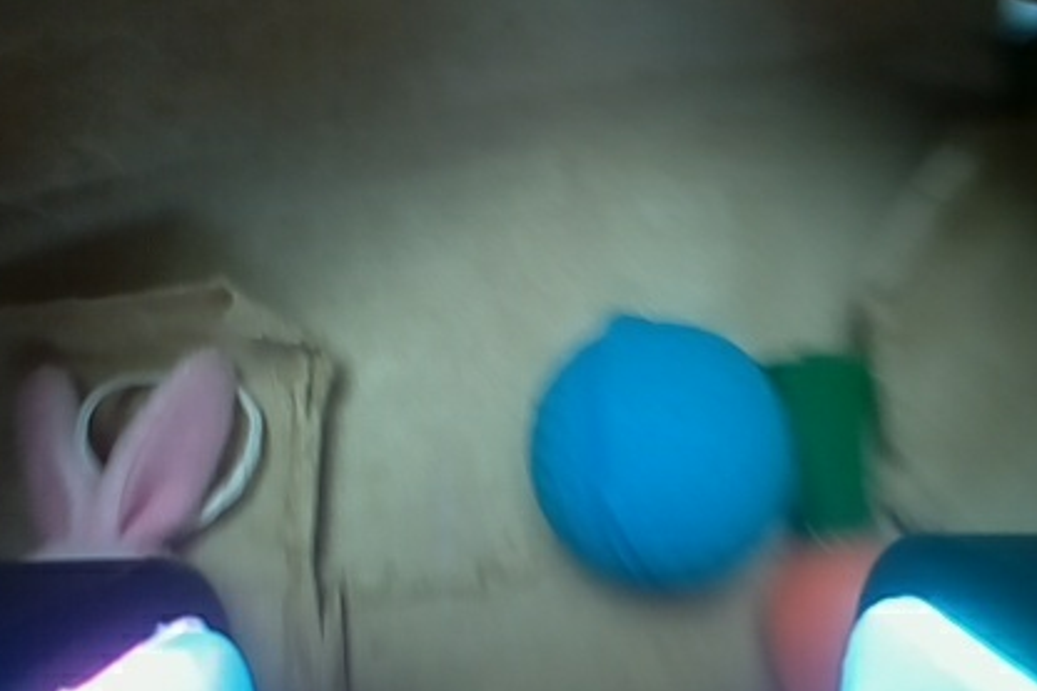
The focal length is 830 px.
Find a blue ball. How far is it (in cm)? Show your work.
Pixel: (664, 445)
Edges: (569, 362), (754, 548)
Size in pixels = √((754 − 569)² + (548 − 362)²) = 262 px
Physical size ≈ 3.7 cm
Distance = focal length × physical size / size in pixels = 830 × 3.7 / 262 = 11.7 cm
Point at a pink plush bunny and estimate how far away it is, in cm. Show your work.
Pixel: (130, 507)
Edges: (25, 468), (226, 446)
Size in pixels = √((226 − 25)² + (468 − 446)²) = 202 px
Physical size ≈ 3.2 cm
Distance = focal length × physical size / size in pixels = 830 × 3.2 / 202 = 13.1 cm
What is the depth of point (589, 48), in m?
0.148
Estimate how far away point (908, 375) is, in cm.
14.6
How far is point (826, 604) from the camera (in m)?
0.125
